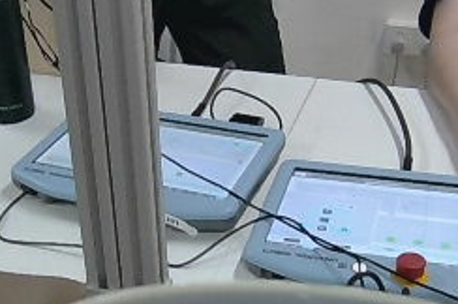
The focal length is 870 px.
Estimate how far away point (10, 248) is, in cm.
98.8
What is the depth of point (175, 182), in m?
1.03
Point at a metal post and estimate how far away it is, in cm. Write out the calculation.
Position in the image: (102, 27)
Opposite edges: (59, 26), (151, 21)
Size in the image = √((151 - 59)² + (26 - 21)²) = 92 px
Actual size ≈ 6.3 cm
Distance from the camera = focal length × actual size / size in the image = 870 × 6.3 / 92 = 59.6 cm
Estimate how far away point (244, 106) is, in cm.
125.8
